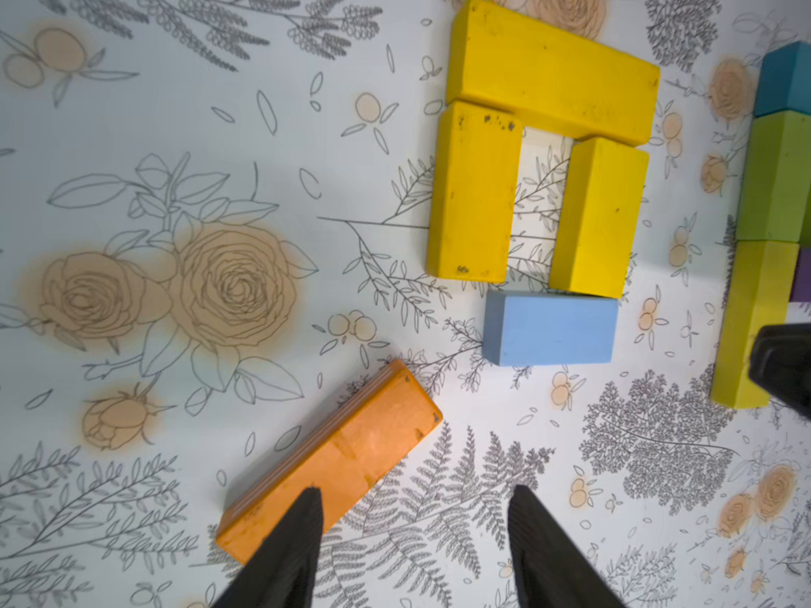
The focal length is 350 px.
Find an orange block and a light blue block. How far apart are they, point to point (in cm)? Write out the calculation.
Orange block: pixel (339, 453), depth ≈ 12.9 cm
Light blue block: pixel (550, 329), depth ≈ 14.9 cm
Difference in the image plane ≈ 9.6 cm
Depth difference = 14.9 - 12.9 = 2.0 cm
Straight-line distance = sqrt(difference in the image plane^2 + depth difference^2) = sqrt(9.6^2 + 2.0^2) = 9.8 cm
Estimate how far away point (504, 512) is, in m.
0.084
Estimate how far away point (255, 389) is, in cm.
13.0
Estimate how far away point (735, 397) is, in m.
0.196
